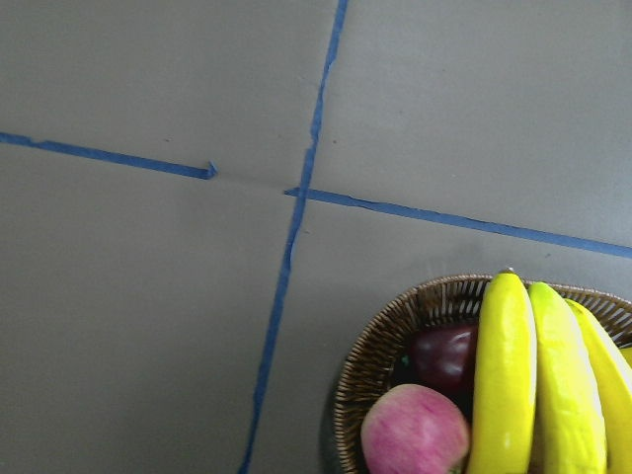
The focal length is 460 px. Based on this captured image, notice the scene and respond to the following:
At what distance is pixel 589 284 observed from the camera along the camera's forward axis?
434 mm

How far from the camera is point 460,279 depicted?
0.384 m

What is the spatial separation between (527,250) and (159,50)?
41.6cm

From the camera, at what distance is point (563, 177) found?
45.3 cm

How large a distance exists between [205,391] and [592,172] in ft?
1.402

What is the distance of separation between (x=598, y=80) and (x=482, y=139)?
0.144 m

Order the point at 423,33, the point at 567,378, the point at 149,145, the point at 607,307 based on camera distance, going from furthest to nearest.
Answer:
the point at 423,33 → the point at 149,145 → the point at 607,307 → the point at 567,378

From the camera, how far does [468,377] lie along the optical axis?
35.4cm

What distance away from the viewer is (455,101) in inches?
18.25

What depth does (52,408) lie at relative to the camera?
1.319 feet

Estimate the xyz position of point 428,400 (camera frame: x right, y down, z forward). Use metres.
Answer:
(0.083, 0.124, 0.344)

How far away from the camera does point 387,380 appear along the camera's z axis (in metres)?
0.404

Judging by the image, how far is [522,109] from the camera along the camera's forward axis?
1.523 feet

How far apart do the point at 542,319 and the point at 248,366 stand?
0.247 metres

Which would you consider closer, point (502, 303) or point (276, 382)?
point (502, 303)

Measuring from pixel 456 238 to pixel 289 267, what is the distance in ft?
0.532

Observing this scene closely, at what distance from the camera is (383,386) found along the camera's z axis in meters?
0.404

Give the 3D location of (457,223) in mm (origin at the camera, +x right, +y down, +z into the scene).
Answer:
(136, -11, 441)

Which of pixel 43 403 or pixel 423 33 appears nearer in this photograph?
pixel 43 403

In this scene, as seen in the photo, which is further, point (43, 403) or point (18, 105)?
point (18, 105)

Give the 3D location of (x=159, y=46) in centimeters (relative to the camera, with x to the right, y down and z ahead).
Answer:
(-16.1, -19.2, 46.5)

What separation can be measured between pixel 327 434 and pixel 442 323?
0.463 ft

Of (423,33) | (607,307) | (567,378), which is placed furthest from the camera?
(423,33)
